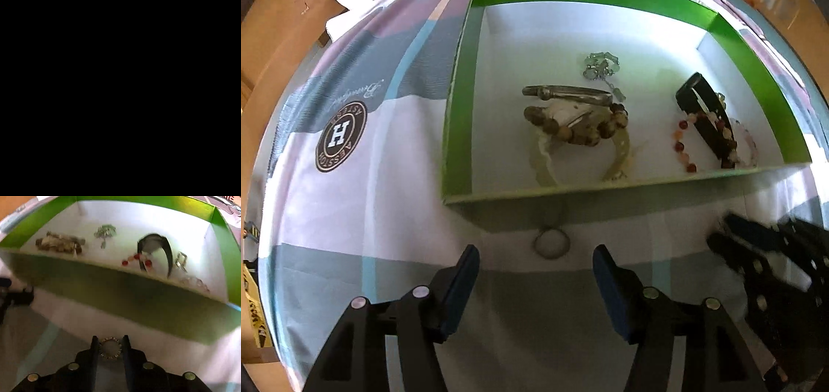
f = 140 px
Along the camera's viewing axis, the green box located at x=135, y=303 is 10 cm out.
The distance between the lens and pixel x=214, y=277 is 14 cm.
Out of pixel x=197, y=320 and pixel x=166, y=210, closest to the camera is pixel x=197, y=320.
